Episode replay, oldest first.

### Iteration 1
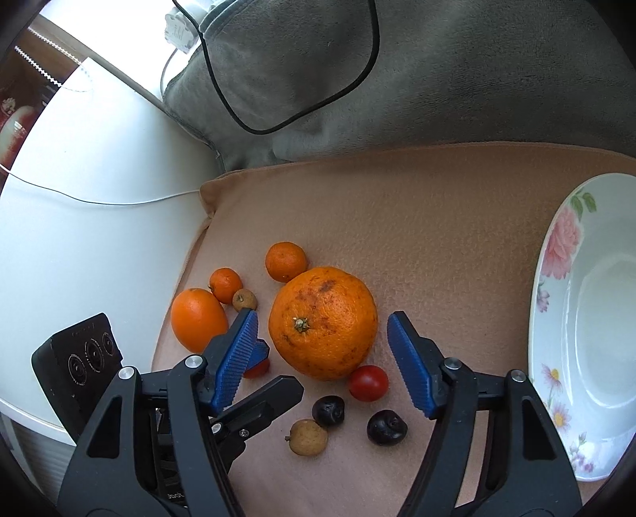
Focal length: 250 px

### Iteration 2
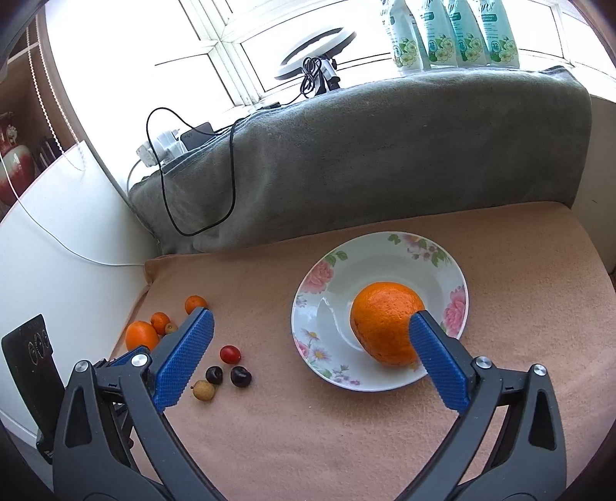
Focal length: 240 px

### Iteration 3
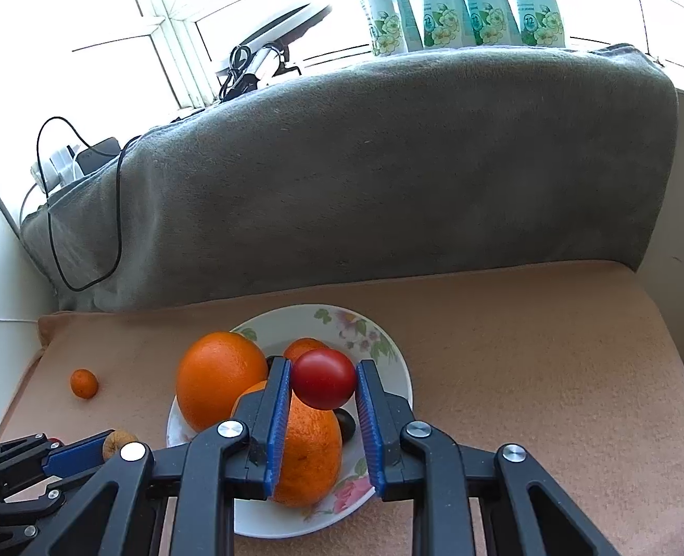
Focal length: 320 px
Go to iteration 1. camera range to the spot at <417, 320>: 14cm
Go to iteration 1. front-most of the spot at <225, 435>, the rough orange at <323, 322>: The spot at <225, 435>
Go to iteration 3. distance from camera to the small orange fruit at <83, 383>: 27cm
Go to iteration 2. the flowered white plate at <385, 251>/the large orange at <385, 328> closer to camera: The large orange
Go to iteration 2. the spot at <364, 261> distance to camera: 27cm
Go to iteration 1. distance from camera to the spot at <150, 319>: 32cm
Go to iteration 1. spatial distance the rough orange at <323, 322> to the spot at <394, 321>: 4cm
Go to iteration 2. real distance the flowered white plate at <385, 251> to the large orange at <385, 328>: 13cm
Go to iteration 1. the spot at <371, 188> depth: 21cm
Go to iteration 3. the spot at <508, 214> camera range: 22cm
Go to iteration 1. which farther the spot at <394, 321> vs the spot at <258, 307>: The spot at <258, 307>
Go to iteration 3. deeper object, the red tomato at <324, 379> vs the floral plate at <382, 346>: The floral plate
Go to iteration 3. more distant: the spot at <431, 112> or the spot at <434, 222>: The spot at <434, 222>
